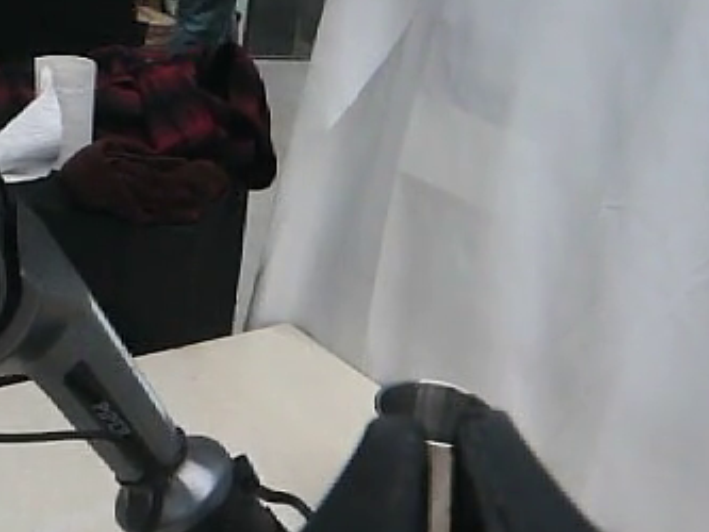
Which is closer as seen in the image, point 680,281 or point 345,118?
point 680,281

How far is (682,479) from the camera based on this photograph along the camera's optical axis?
31.40 inches

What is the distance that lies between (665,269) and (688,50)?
161mm

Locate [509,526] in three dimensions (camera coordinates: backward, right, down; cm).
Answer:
(-8.8, 1.3, 2.2)

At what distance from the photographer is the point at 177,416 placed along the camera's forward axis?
92.6 centimetres

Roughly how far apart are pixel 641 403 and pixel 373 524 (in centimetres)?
76.1

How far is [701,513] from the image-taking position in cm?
79.1

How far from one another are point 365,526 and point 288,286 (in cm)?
100.4

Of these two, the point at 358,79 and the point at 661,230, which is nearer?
the point at 661,230

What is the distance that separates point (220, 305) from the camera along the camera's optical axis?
1.118 metres

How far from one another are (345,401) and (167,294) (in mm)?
211

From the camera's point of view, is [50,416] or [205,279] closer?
[50,416]

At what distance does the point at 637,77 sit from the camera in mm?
772

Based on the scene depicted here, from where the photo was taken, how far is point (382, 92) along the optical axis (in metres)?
0.958

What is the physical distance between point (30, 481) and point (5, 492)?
0.021 meters

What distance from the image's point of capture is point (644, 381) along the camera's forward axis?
0.807m

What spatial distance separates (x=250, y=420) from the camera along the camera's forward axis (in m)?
0.939

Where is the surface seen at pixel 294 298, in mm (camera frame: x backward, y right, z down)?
(-1090, -61, 34)

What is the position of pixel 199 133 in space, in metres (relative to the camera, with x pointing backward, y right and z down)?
(-1.172, -0.172, -0.148)

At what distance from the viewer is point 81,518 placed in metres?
0.782

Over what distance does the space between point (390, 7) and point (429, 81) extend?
79 millimetres
